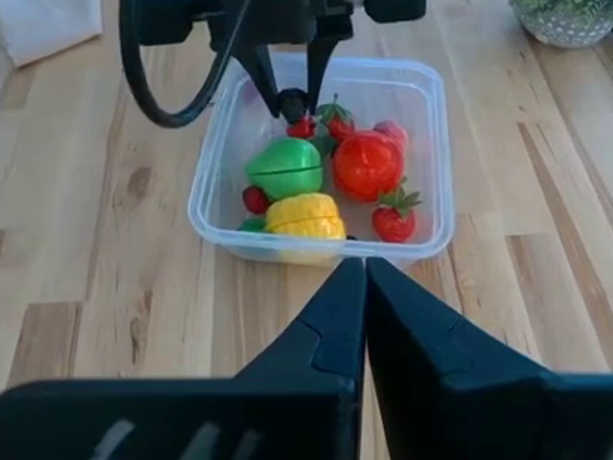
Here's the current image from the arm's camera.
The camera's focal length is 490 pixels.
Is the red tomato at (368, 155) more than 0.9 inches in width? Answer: Yes
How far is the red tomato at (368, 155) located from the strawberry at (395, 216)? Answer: Approximately 1.9 inches
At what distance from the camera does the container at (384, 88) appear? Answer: Approximately 15.6 inches
